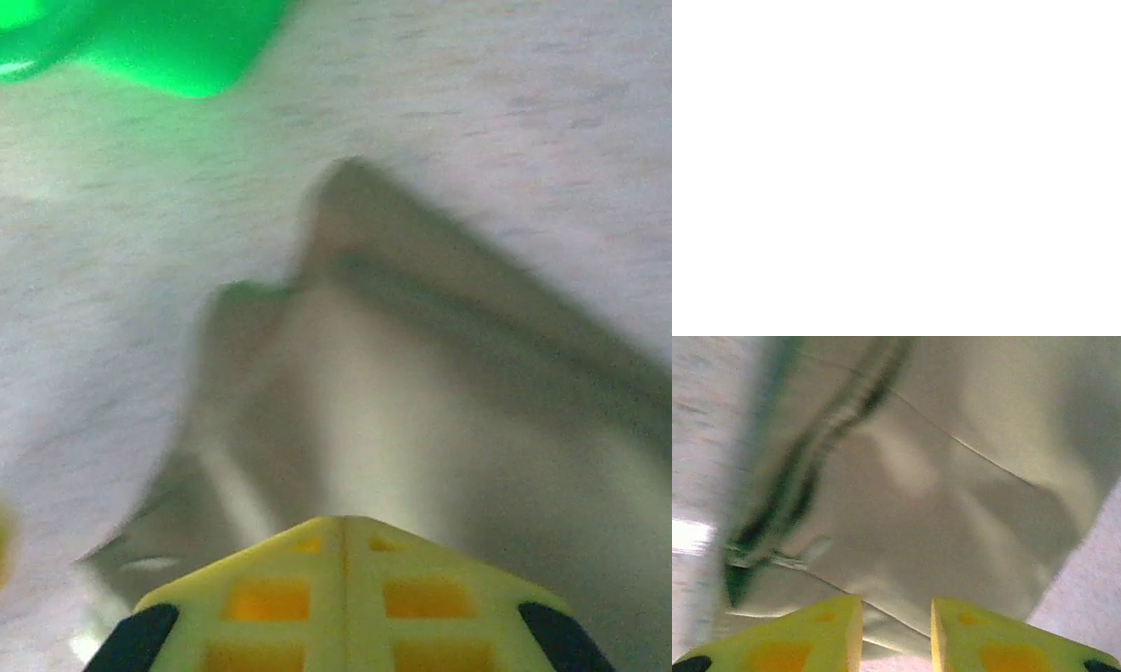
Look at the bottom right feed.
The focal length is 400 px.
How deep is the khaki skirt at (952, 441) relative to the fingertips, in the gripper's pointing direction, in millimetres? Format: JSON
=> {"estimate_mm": 89}
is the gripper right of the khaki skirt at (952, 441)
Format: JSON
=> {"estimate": false}
